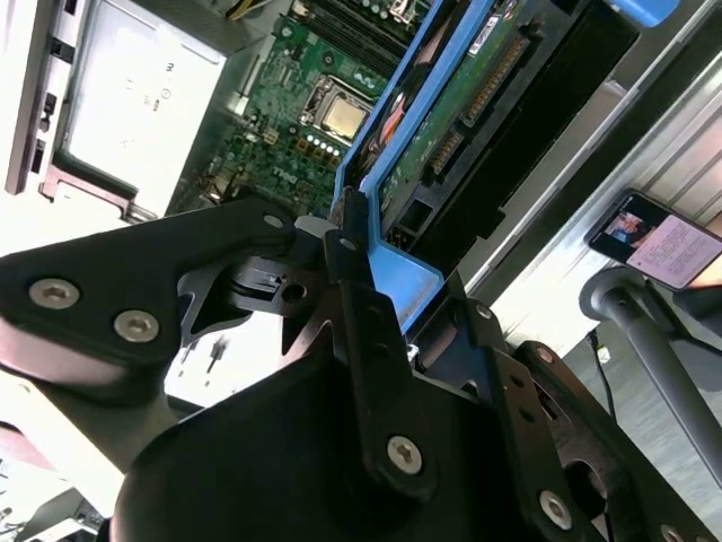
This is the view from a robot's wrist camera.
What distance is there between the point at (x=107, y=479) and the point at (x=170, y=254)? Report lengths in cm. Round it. Approximately 4 cm
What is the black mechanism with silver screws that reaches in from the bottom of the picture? It is a robotic gripper.
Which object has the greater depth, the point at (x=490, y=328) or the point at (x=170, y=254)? The point at (x=490, y=328)
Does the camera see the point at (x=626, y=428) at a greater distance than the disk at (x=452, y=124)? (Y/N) Y
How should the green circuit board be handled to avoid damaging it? Gently, with static protection
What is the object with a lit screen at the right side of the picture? A smartphone
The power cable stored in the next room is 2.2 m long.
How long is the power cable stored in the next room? The power cable is 2.2 m long.
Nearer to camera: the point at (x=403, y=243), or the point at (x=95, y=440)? The point at (x=95, y=440)
